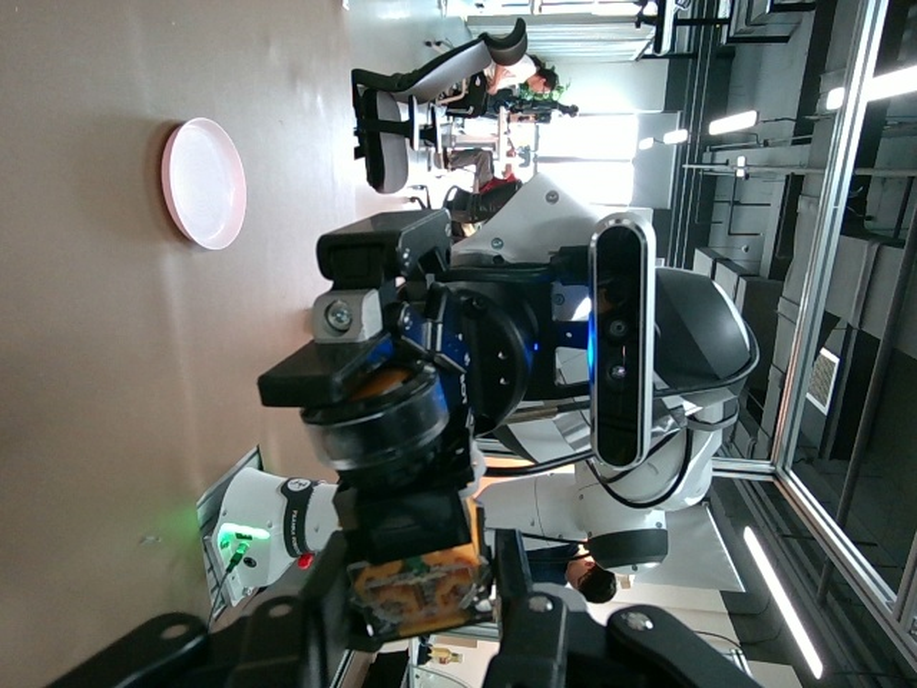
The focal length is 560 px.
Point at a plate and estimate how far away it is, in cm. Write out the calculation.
Location: (202, 164)
Endpoints: (204, 118), (204, 247)
Apparent span = 247 − 118 = 129 px
True span ≈ 18.0 cm
Depth = focal length × true span / apparent span = 560 × 18.0 / 129 = 78.1 cm
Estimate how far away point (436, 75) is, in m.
2.57
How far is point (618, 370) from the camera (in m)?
0.20
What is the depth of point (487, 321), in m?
0.21
